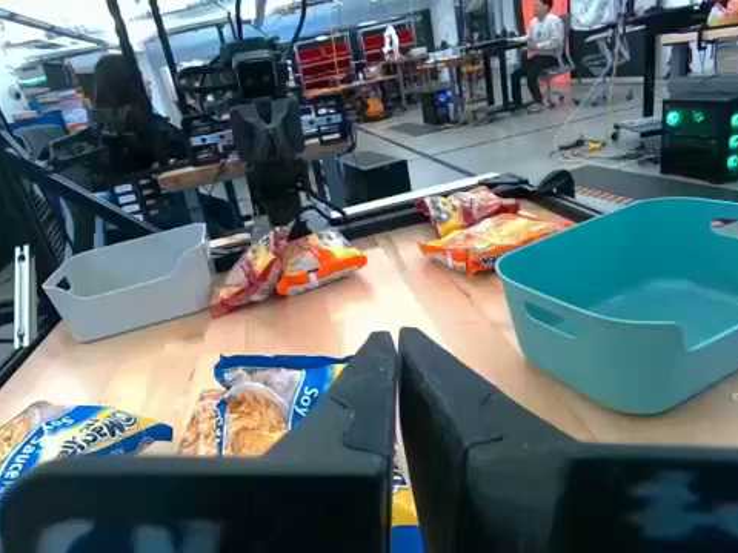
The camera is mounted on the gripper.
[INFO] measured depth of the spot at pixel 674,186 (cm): 297
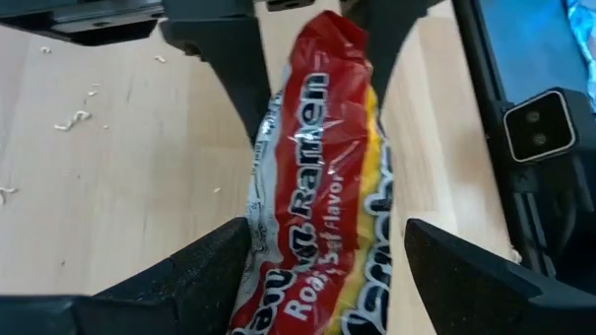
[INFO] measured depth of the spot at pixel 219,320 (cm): 8
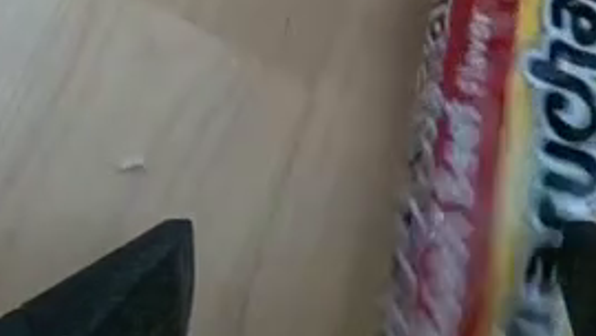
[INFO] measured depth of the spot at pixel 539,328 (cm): 11
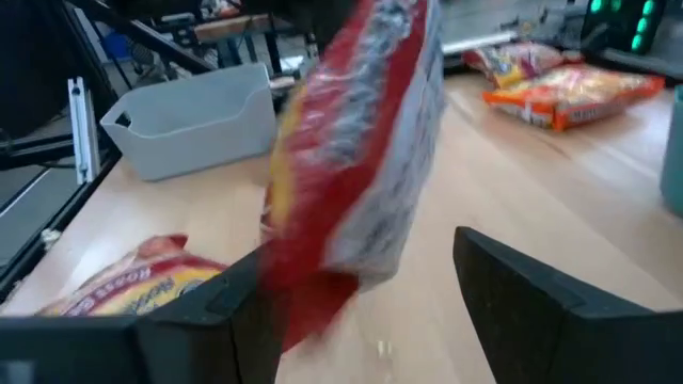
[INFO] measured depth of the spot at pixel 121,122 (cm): 43
